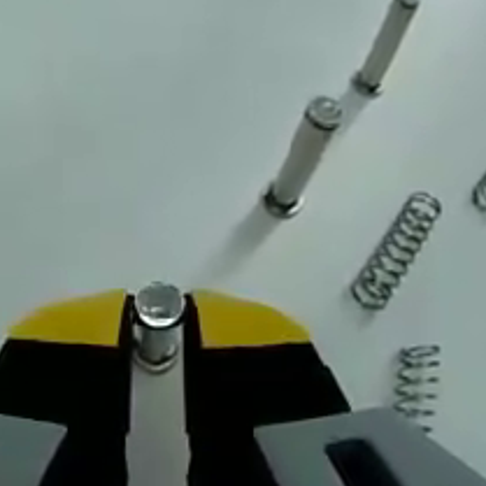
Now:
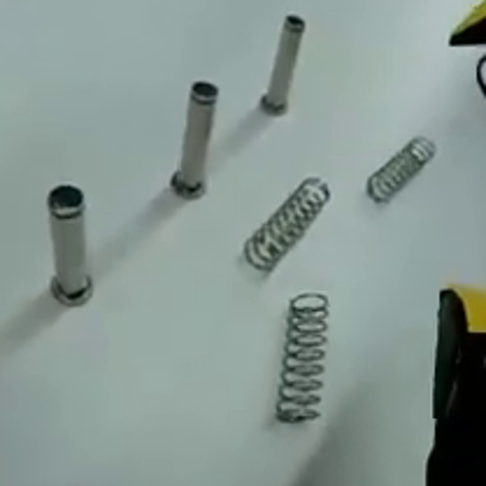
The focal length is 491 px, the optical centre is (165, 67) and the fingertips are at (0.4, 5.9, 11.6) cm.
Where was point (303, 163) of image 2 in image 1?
[404, 164]
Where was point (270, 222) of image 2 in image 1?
[379, 253]
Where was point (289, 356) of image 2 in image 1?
[400, 415]
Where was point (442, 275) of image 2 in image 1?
out of view
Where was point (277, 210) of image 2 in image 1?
[385, 236]
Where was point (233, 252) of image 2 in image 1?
[337, 286]
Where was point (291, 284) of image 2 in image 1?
[399, 323]
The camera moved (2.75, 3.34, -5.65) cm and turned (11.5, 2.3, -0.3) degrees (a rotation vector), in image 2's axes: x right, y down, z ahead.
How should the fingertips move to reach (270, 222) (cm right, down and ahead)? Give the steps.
Same point in image 1: (379, 253)
Lens distortion: too large to triangulate
Depth by eye ~ 20.2 cm
Right of the camera ~ 4.5 cm
Down from the camera ~ 6.7 cm
From the fingertips = (right, down, depth) - fingertips = (4.5, 6.7, 20.2) - (0.4, 5.9, 11.6) = (4.1, 0.8, 8.6) cm
Between the fingers? no
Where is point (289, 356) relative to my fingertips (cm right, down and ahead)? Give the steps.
Same point in image 1: (400, 415)
Lens distortion: too large to triangulate
Depth by eye ~ 15.9 cm
Right of the camera ~ 4.7 cm
Down from the camera ~ 11.0 cm
From the fingertips = (right, down, depth) - fingertips = (4.7, 11.0, 15.9) - (0.4, 5.9, 11.6) = (4.3, 5.1, 4.3) cm
Between the fingers? no
